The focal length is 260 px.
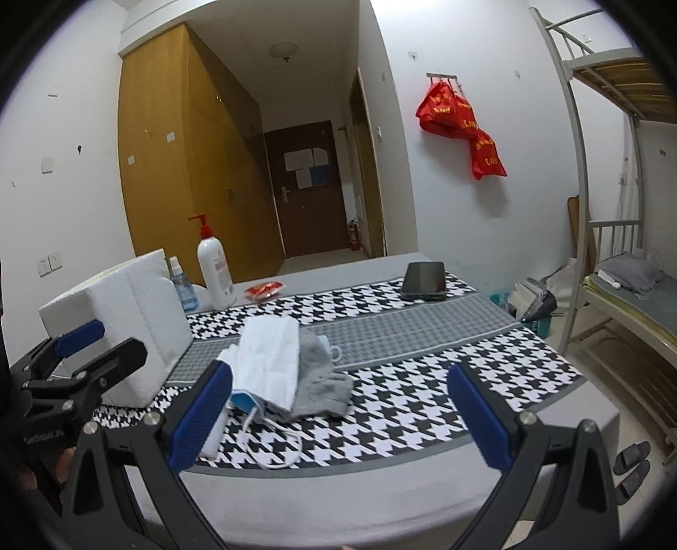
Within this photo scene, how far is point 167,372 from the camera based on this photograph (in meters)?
0.291

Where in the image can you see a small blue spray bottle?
(181, 288)

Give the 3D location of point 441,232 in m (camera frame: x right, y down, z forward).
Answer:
(0.590, -0.322, 1.382)

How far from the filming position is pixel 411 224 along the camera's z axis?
4.775 feet

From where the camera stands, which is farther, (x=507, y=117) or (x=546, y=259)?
(x=546, y=259)

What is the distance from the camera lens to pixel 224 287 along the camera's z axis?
1.623 ft

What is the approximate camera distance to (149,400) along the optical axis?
23.6 centimetres

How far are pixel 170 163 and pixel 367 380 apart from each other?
5.595 feet

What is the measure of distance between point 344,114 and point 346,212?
1.518 meters

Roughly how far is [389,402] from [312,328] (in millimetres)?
185

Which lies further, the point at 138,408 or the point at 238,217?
the point at 238,217

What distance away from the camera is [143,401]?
8.95 inches

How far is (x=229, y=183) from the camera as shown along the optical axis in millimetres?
1991

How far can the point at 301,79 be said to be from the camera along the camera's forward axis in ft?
8.622

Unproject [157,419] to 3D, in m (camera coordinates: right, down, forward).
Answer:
(-0.060, 0.043, 0.062)

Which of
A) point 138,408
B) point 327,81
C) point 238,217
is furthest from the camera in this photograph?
point 327,81

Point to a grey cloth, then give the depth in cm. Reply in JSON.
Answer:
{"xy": [321, 380], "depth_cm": 24.2}

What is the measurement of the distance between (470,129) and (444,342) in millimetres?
1336

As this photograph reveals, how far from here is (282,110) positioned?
3264mm
